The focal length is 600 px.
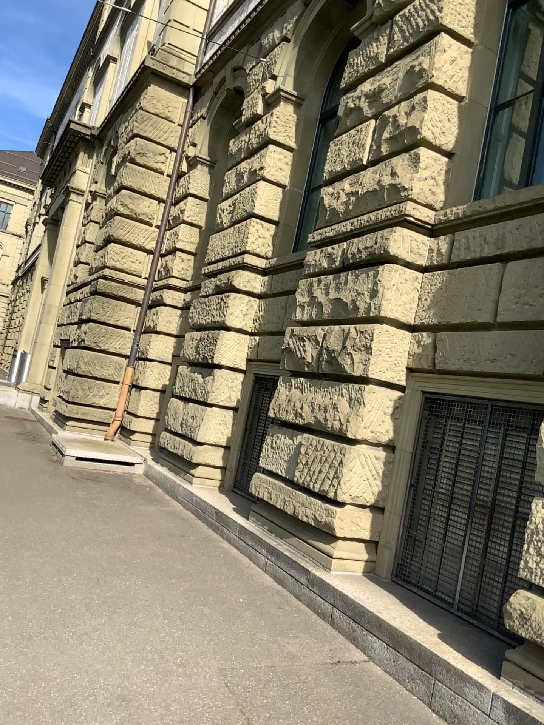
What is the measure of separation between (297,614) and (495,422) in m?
1.96

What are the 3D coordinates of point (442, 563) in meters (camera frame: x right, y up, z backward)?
(1.29, -1.58, -4.56)

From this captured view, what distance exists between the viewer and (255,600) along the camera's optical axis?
4.30 metres

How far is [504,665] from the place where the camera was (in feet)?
10.6

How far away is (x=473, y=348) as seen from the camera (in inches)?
175

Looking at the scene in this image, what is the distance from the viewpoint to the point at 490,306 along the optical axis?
4.38m

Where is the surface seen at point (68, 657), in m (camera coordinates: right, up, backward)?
(-1.06, -1.58, -3.15)

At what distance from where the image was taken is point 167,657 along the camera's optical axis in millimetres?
3338

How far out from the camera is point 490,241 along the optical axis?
450cm

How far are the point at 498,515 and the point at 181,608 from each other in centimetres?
224

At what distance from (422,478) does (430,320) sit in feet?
4.29

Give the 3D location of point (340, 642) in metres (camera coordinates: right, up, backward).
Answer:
(0.45, -1.87, -3.92)

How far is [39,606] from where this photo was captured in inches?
144

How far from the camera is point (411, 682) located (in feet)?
11.5

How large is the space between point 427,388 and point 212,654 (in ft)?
8.50

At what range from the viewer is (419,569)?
4.77 m
